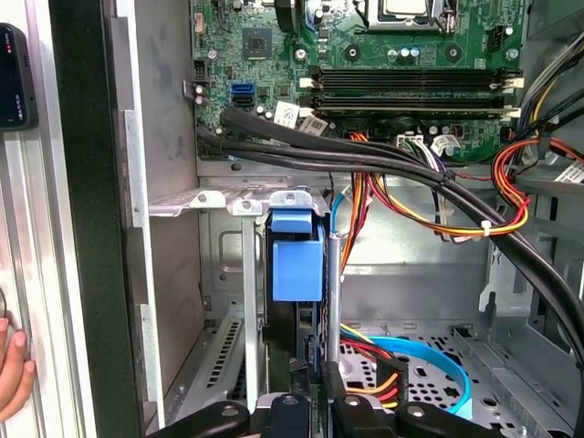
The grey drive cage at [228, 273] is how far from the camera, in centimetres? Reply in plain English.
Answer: The camera sees the grey drive cage at [228, 273] at a depth of 31.3 centimetres.
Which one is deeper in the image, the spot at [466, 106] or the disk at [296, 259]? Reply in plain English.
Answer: Looking at the disk at [296, 259] and the spot at [466, 106], the one further back is the spot at [466, 106].
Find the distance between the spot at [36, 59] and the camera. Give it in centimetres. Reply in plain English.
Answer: The distance between the lens and the spot at [36, 59] is 28.8 centimetres.
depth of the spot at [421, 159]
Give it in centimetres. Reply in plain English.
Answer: Seen from the camera, the spot at [421, 159] lies at a depth of 24.2 centimetres.
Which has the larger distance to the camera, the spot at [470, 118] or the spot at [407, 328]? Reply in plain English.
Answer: As for the spot at [470, 118] and the spot at [407, 328], the farther away is the spot at [407, 328].
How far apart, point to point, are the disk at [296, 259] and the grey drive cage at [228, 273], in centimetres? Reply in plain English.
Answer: The 3D distance between the disk at [296, 259] and the grey drive cage at [228, 273] comes to 17.3 centimetres.
